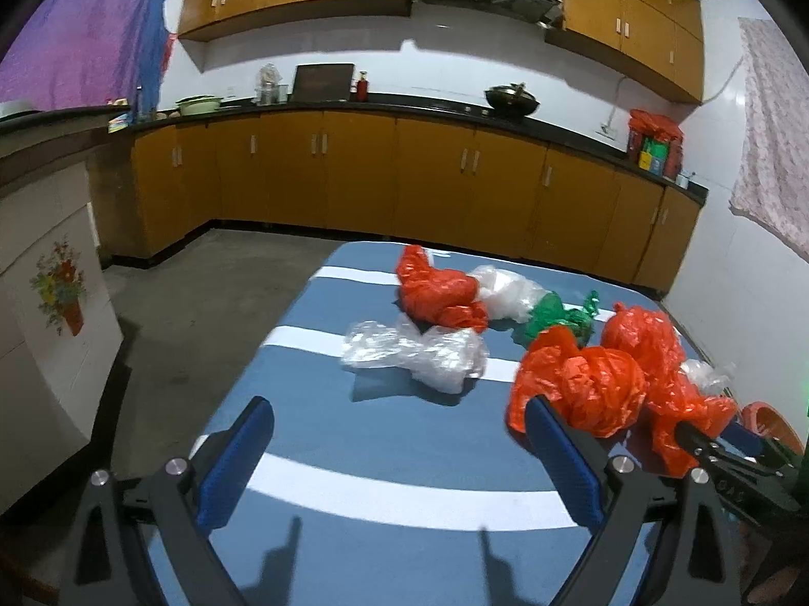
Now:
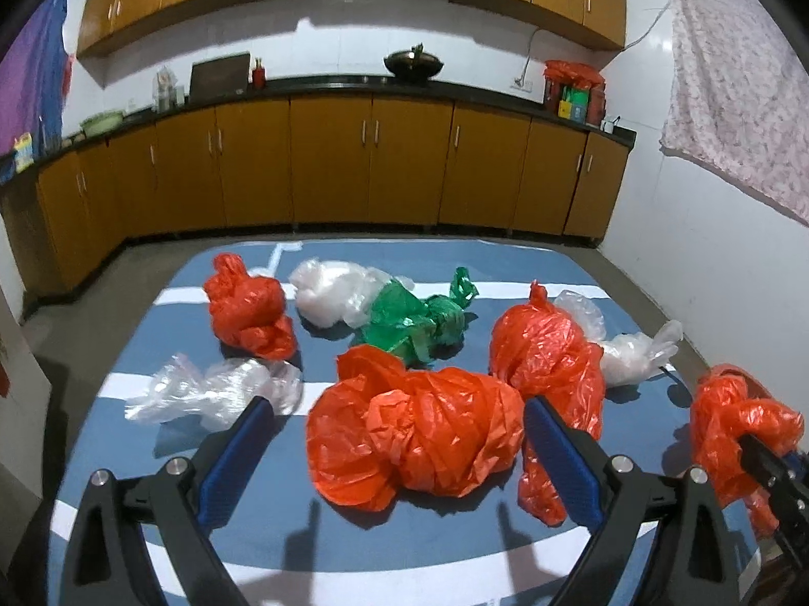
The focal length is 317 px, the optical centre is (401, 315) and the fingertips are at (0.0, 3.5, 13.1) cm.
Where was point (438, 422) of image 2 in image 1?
[609, 375]
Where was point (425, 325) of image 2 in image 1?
[572, 327]
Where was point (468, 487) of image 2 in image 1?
[613, 430]
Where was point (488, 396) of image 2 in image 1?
[632, 365]
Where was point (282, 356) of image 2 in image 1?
[479, 332]
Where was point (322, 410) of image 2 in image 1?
[528, 367]
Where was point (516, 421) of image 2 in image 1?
[643, 386]
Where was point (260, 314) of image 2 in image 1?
[466, 296]
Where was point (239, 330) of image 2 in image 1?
[447, 306]
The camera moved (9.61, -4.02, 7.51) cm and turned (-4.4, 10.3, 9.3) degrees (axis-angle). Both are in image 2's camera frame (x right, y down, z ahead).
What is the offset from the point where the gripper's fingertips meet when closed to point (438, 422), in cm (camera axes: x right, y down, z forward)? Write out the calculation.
Match in image 1: (609, 375)
Lens distortion: significant, but it mostly cancels in the depth
With the camera's turn undone = (609, 375) rotated by (4.4, -10.3, -9.3) degrees = (539, 319)
Disparity in y = 319 − 422 = -103 px
Pixels from centre = 319 − 315 = 4 px
Depth = (focal length × move down − pixels from centre × move ahead) / disparity = (317 × (-4.02) − 4 × 7.51) / (-103) = (-1274.34 − 30.04) / (-103) = -1304.38 / (-103) = 12.7 cm
Right of the camera ≈ 1.5 cm
Down from the camera ≈ 4.5 cm
Offset = (right, down, depth) − fingertips = (1.5, 4.5, 12.7) − (0.0, 3.5, 13.1) = (1.5, 1.0, -0.4) cm
Is that point where the fingertips would close? yes
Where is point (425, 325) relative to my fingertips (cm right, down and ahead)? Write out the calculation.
Match in image 1: (572, 327)
Lens distortion: too large to triangulate
Estimated depth ≈ 22.5 cm
Right of the camera = (x − centre x) × depth / focal length = (425 − 401) × 22.5 / 317 = 1.7 cm
Down from the camera = (y − centre y) × depth / focal length = (325 − 315) × 22.5 / 317 = 0.7 cm
Offset = (right, down, depth) − fingertips = (1.7, 0.7, 22.5) − (0.0, 3.5, 13.1) = (1.7, -2.8, 9.4) cm
Is that point where the fingertips would close? no
